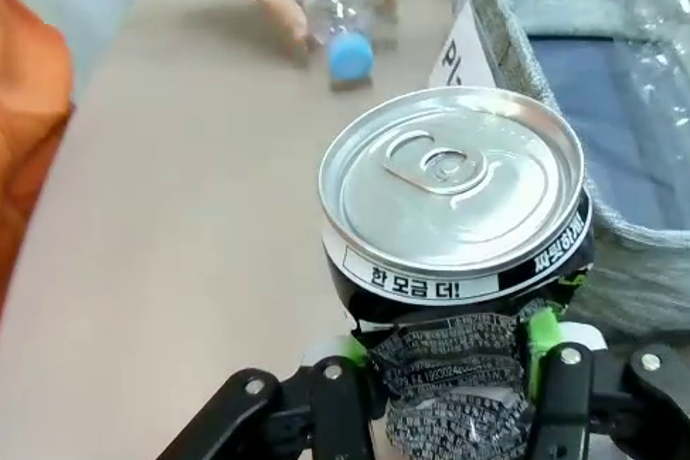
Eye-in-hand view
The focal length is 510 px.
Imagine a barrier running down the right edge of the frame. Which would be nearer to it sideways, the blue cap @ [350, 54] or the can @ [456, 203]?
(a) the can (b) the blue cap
a

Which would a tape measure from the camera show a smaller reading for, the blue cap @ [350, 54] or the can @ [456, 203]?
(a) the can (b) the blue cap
a

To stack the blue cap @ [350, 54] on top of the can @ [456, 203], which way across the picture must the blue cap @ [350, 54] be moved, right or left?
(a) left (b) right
b

